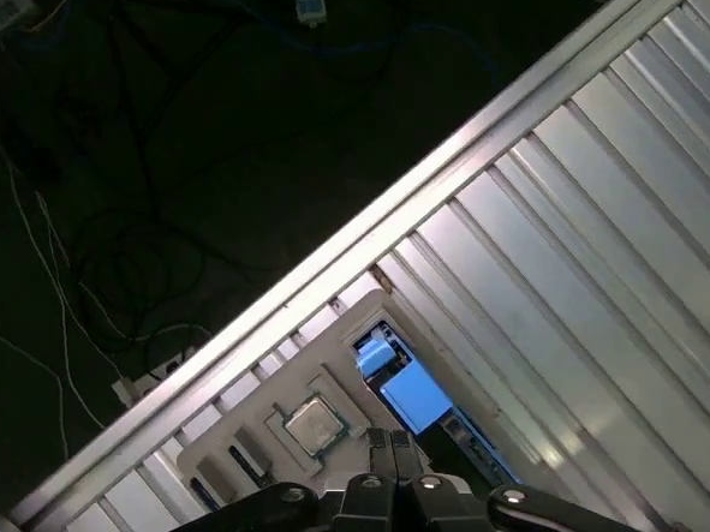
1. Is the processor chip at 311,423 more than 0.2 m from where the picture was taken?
yes
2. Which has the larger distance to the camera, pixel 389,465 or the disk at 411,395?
disk at 411,395
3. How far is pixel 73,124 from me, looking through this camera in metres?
1.234
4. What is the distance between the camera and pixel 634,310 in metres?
0.363
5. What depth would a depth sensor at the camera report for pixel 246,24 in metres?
1.224
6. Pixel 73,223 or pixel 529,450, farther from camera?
pixel 73,223
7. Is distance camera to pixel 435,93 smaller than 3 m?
yes
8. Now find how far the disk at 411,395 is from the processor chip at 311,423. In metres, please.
0.161
